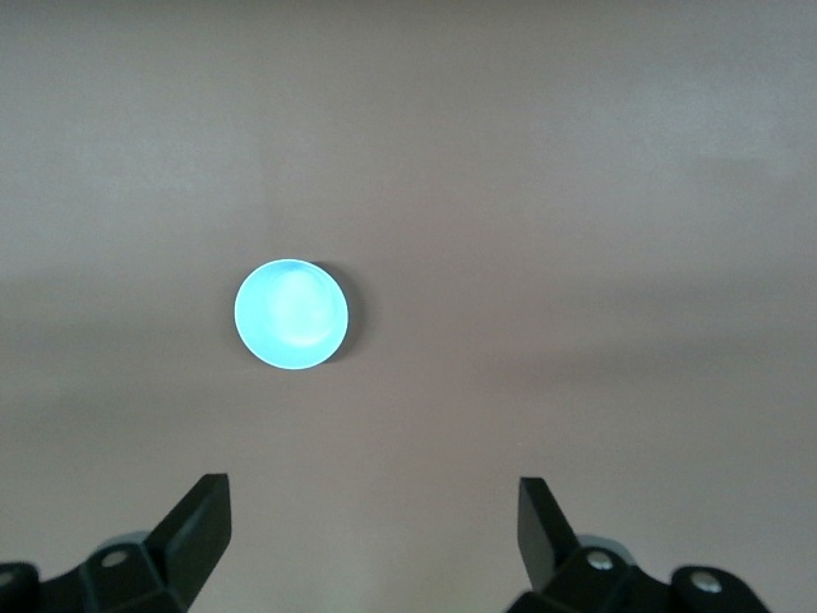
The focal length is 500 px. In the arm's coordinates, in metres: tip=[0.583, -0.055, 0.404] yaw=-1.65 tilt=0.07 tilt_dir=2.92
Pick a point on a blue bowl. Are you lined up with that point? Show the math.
Blue bowl: at (290, 305)
Where the gripper would land: (401, 297)
Gap right in the picture ≈ -0.127 m
Gap up in the picture ≈ -0.009 m
Picture right, in the arm's axes = (cos(yaw), sin(yaw)) = (cos(-1.65), sin(-1.65)) = (-0.079, -0.997)
Picture up, in the arm's axes = (-sin(yaw), cos(yaw)) = (0.997, -0.079)
Move = gap right * picture right + gap up * picture up = -0.127 * (-0.079, -0.997) + (-0.009) * (0.997, -0.079) = (0.001, 0.127) m
New position = tip + move = (0.583, -0.055) + (0.001, 0.127) = (0.584, 0.072) m
Distance to move = sqrt(0.001^2 + 0.127^2) = 0.127 m
Lined up (within 0.02 m)? 0.127 >= 0.02, so no
